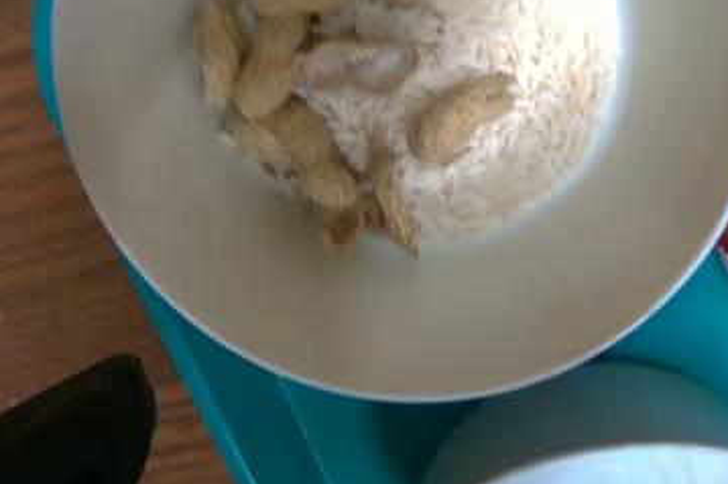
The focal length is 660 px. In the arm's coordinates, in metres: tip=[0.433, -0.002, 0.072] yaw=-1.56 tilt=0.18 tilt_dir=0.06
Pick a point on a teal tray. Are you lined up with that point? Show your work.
Teal tray: at (328, 452)
Where the gripper would land: (453, 223)
Gap right in the image ≈ -0.036 m
Gap up in the image ≈ -0.076 m
Image right, in the arm's axes = (cos(yaw), sin(yaw)) = (cos(-1.56), sin(-1.56)) = (0.011, -1.000)
Image up, in the arm's axes = (-sin(yaw), cos(yaw)) = (1.000, 0.011)
Move = gap right × image right + gap up × image up = -0.036 × (0.011, -1.000) + (-0.076) × (1.000, 0.011) = (-0.076, 0.035) m
Goal = tip + move = (0.433, -0.002) + (-0.076, 0.035) = (0.357, 0.033) m
Distance to move = √((-0.076)² + 0.035²) = 0.084 m
Lined up (within 0.02 m)? 0.084 ≥ 0.02, so no
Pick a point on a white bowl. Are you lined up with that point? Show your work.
White bowl: at (460, 324)
Where the gripper would land: (453, 223)
Gap right in the image ≈ 0.002 m
Gap up in the image ≈ -0.015 m
Image right, in the arm's axes = (cos(yaw), sin(yaw)) = (cos(-1.56), sin(-1.56)) = (0.011, -1.000)
Image up, in the arm's axes = (-sin(yaw), cos(yaw)) = (1.000, 0.011)
Move = gap right × image right + gap up × image up = 0.002 × (0.011, -1.000) + (-0.015) × (1.000, 0.011) = (-0.015, -0.002) m
Goal = tip + move = (0.433, -0.002) + (-0.015, -0.002) = (0.418, -0.004) m
Distance to move = √((-0.015)² + (-0.002)²) = 0.015 m
Lined up (within 0.02 m)? 0.015 < 0.02, so yes
